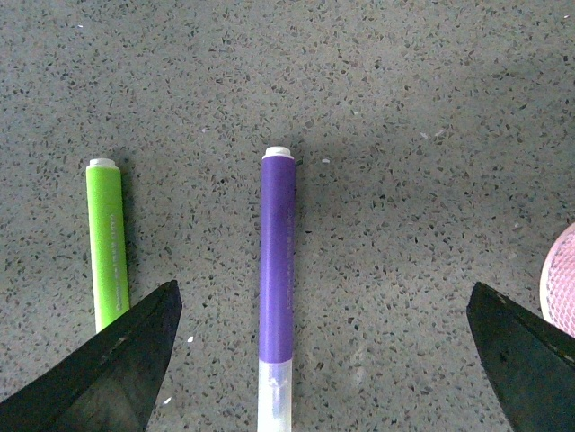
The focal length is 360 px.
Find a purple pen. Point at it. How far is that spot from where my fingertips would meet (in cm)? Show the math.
Where the fingertips would meet: pixel (318, 296), depth ≈ 10.2 cm
Purple pen: pixel (278, 164), depth ≈ 16.3 cm
Ahead = object depth − fingertip depth = 16.3 − 10.2 = 6.1 cm
Right of the fingertips ≈ -1.3 cm
Down from the fingertips ≈ -4.7 cm
Distance = √(ahead² + right² + down²) = √(6.1² + (-1.3)² + (-4.7)²) = 7.8 cm
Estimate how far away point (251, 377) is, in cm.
16.6
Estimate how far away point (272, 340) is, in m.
0.156
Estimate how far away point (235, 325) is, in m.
0.170
